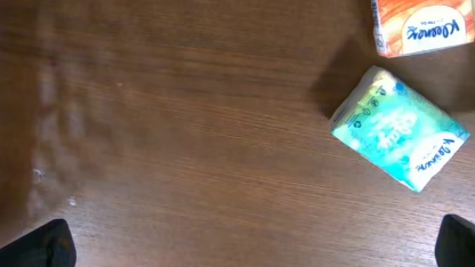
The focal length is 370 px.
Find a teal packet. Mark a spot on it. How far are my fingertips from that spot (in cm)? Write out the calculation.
Where the fingertips would meet: pixel (254, 238), depth ≈ 9.5 cm
Teal packet: pixel (389, 124), depth ≈ 23.5 cm
Forward = object depth - fingertip depth = 23.5 - 9.5 = 14.0 cm
Right of the fingertips ≈ 8.4 cm
Down from the fingertips ≈ -2.2 cm
Total distance = √(forward² + right² + down²) = √(14.0² + 8.4² + (-2.2)²) = 16.5 cm
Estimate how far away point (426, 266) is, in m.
0.29
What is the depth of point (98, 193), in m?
0.30
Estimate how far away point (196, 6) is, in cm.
25.5
